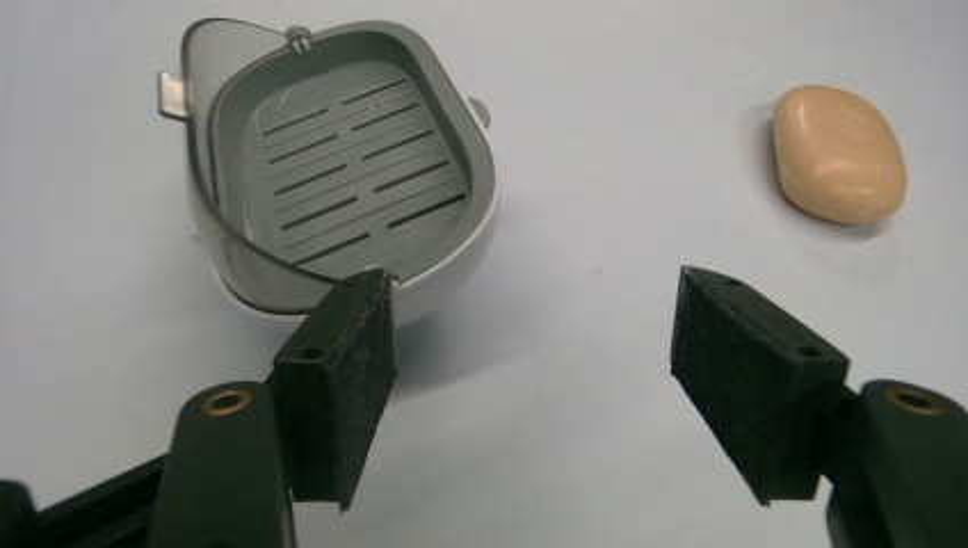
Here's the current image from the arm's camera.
How far should the jaws open to grab the peach-coloured soap bar? Answer: Roughly 55 mm.
Estimate the distance between the camera and the peach-coloured soap bar. Answer: 224 mm, roughly.
